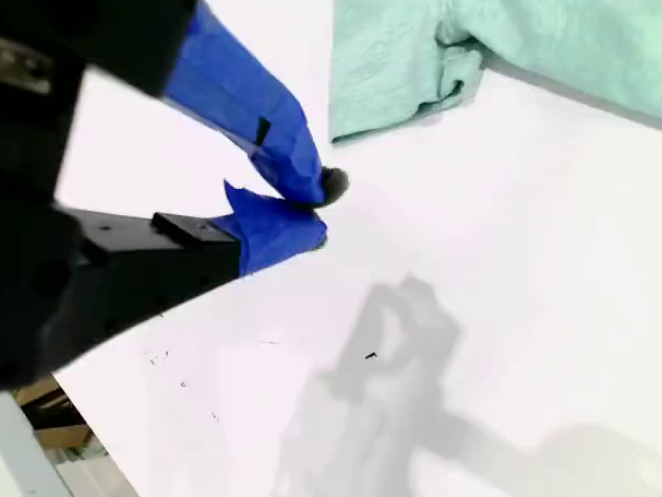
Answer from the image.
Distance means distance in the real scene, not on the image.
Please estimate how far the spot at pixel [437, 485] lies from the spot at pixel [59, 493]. 308 millimetres
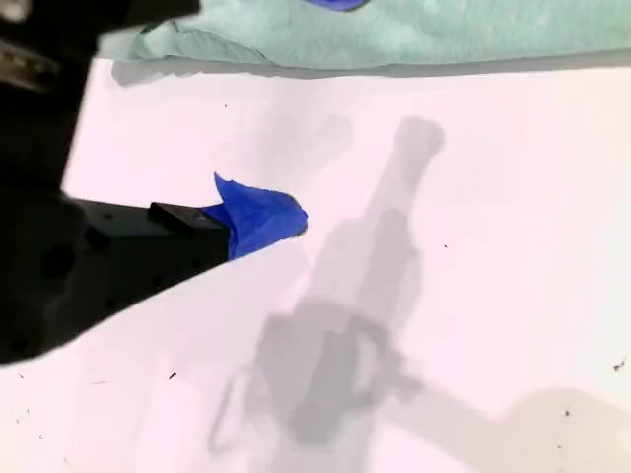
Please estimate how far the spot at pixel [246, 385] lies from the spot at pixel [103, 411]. 99 millimetres
